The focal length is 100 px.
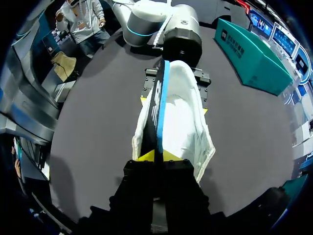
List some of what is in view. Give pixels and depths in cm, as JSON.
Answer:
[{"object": "insole", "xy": [161, 112], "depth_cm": 9.9}]

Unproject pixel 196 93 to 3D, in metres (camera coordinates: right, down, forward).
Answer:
(0.051, -0.027, 0.134)

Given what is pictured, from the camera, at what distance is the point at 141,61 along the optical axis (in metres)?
0.311

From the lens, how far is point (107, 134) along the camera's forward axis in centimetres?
20.5

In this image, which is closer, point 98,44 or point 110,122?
point 110,122

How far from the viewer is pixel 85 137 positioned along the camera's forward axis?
202mm

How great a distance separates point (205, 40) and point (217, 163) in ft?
1.764

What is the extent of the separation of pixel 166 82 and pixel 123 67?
0.856 feet

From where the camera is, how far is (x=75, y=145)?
19.2 cm

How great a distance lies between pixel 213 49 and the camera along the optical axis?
1.156ft

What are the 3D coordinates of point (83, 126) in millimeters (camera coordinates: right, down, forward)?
(-192, 36, 214)

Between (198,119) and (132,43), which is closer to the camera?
(198,119)

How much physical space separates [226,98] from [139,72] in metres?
0.256

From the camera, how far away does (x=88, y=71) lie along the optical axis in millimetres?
314

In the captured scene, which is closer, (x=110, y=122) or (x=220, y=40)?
(x=110, y=122)

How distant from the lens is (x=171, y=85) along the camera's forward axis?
0.531 feet

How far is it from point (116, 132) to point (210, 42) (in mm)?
555

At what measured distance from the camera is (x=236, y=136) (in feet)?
0.619
